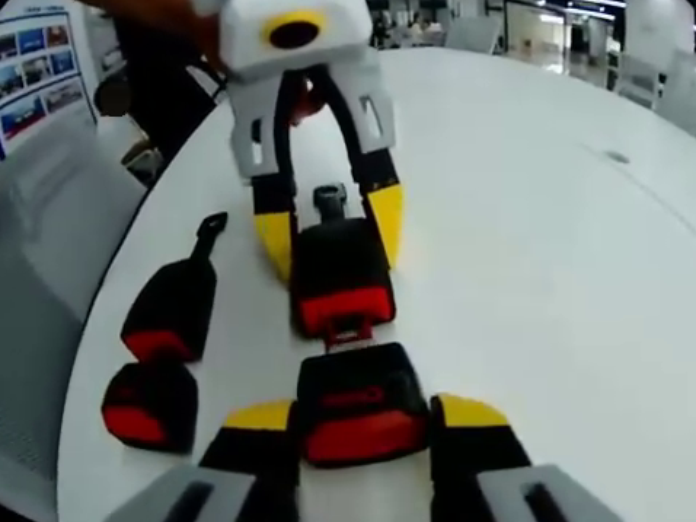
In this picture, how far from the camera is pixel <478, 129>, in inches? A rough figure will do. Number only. 14
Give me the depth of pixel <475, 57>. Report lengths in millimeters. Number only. 921
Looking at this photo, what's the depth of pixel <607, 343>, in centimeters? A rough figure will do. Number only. 12
